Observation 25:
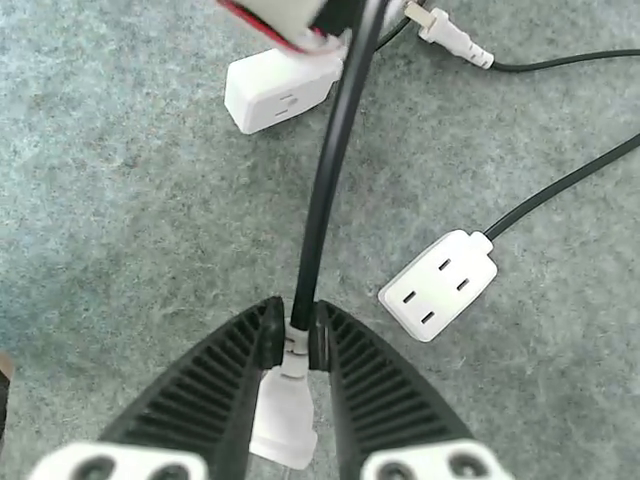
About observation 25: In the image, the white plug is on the right.
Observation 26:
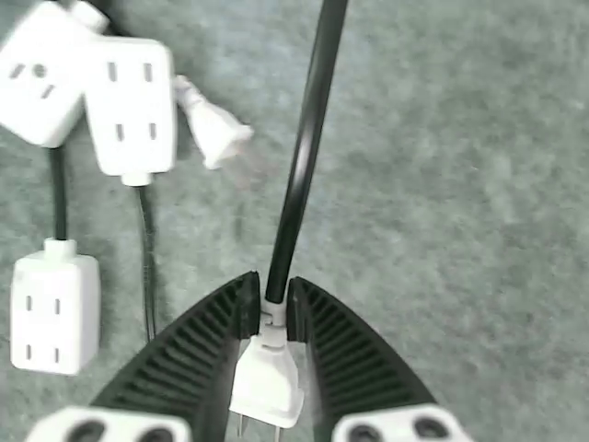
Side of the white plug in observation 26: left.
